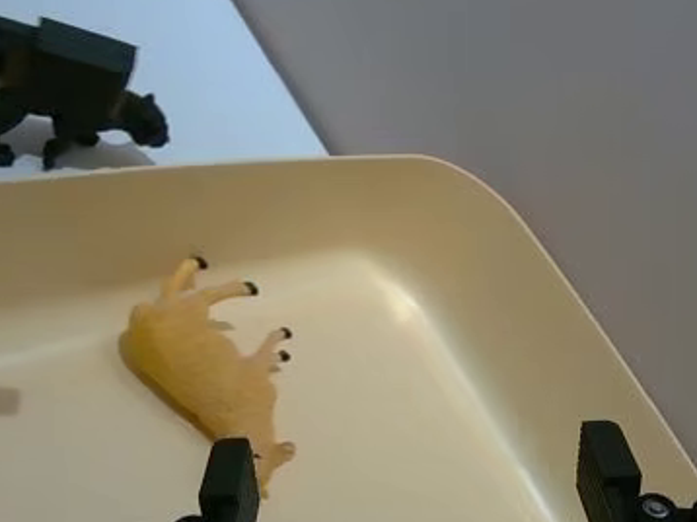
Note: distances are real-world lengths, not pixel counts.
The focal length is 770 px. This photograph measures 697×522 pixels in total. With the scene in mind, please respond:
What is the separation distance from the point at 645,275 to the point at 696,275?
24 mm

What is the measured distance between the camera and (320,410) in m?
0.348

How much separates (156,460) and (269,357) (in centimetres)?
7.2

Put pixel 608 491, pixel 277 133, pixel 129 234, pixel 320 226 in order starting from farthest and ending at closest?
1. pixel 277 133
2. pixel 320 226
3. pixel 129 234
4. pixel 608 491

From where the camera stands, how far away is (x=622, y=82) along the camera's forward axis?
0.326 m

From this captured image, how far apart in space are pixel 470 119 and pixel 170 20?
19.0 centimetres

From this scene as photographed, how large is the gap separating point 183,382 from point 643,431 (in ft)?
0.669

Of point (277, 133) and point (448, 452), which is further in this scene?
point (277, 133)

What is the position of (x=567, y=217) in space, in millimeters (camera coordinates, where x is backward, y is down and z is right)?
(-360, -21, 104)

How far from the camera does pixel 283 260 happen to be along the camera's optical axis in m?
0.370

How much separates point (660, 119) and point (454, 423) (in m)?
0.173

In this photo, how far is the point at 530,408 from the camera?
379 mm

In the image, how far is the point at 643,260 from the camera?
335 mm

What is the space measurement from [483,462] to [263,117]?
0.228 m

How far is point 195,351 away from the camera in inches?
11.91

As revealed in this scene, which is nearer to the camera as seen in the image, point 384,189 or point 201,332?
point 201,332

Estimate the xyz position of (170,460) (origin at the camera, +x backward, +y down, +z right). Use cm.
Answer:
(-29.6, 7.7, -6.8)

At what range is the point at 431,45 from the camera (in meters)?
0.402

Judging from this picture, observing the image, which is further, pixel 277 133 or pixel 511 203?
pixel 277 133

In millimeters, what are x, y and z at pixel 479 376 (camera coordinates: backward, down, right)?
(-393, 60, 68)

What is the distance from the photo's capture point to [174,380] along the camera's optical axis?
0.299 meters

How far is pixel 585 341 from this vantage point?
1.166ft

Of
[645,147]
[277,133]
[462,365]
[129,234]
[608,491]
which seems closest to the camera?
[608,491]
